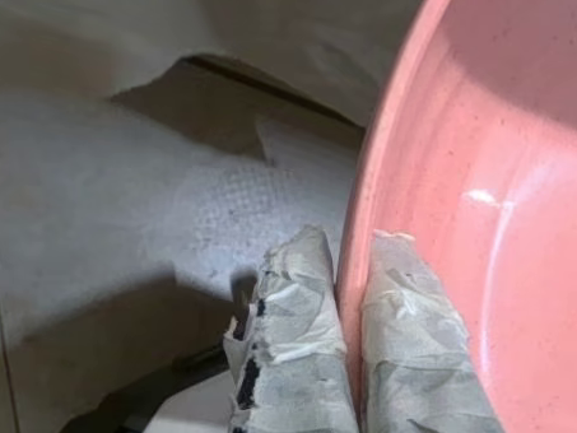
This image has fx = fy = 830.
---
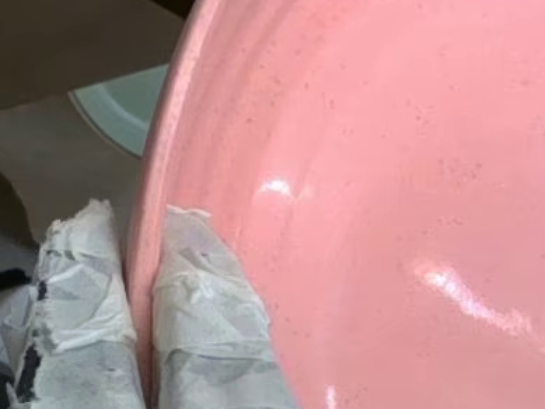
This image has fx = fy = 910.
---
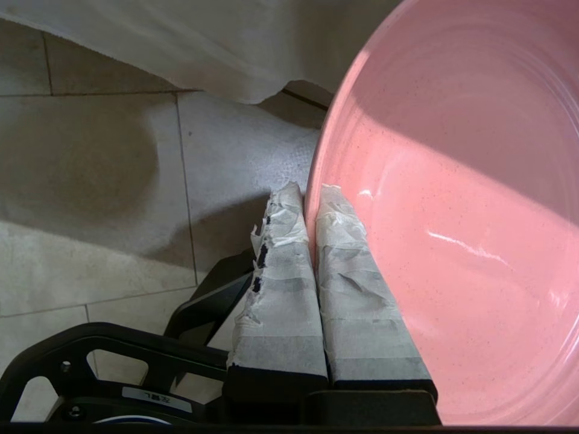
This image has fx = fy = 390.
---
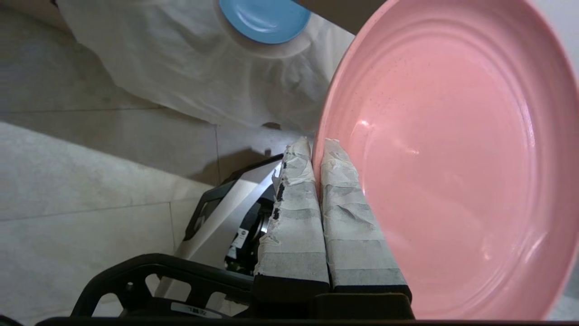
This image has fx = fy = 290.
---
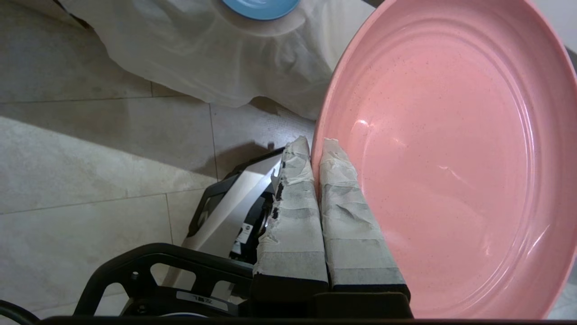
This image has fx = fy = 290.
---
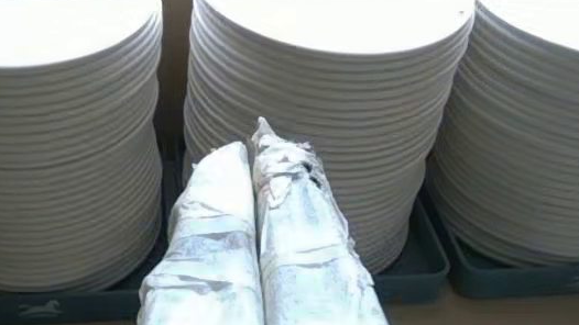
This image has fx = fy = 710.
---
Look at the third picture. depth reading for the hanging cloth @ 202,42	31.6 cm
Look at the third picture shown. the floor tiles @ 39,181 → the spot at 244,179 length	31.9 cm
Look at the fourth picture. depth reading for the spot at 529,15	15.7 cm
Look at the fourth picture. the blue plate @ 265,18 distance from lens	58.2 cm
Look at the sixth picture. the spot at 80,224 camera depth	60.0 cm
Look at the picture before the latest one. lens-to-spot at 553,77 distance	17.0 cm
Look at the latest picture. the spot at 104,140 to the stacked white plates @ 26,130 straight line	7.0 cm
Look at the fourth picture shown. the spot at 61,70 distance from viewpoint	88.1 cm
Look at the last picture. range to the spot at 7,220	57.2 cm
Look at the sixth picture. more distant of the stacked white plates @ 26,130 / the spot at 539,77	the spot at 539,77
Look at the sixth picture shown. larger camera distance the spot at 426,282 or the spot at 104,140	the spot at 426,282
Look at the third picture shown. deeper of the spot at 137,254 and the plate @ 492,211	the spot at 137,254
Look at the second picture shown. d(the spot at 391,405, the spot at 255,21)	7.2 cm
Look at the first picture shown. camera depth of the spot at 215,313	72.2 cm
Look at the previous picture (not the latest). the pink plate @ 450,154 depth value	17.6 cm
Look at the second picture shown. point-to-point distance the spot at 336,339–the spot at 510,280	3.8 cm
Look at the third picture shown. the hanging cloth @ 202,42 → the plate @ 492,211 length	25.3 cm
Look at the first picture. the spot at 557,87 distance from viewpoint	16.7 cm
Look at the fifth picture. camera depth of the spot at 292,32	58.4 cm
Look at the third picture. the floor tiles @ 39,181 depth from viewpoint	58.0 cm
